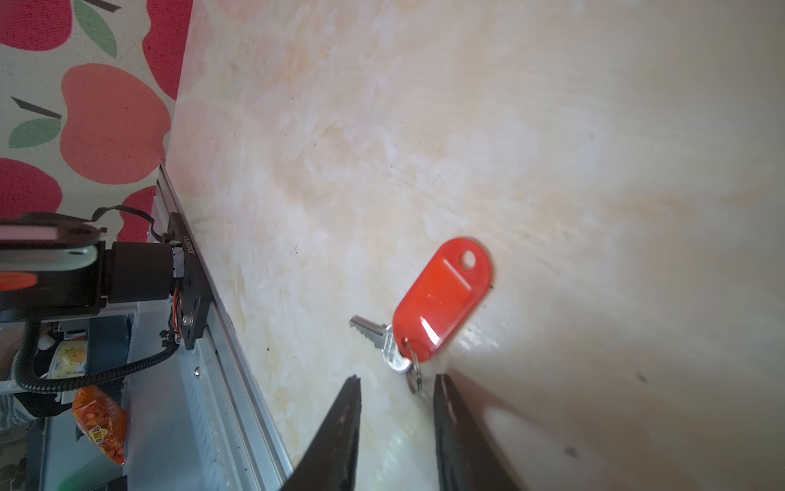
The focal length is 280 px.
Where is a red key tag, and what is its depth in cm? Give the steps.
Pixel: (448, 290)
Edges: (402, 354), (479, 246)
Size in pixels = √((479 − 402)² + (354 − 246)²) = 133 px
Actual size ≈ 4.9 cm
Depth = focal length × actual size / size in pixels = 280 × 4.9 / 133 = 10.3 cm
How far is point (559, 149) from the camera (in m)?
0.079
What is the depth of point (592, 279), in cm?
7.2
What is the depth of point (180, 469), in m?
0.299
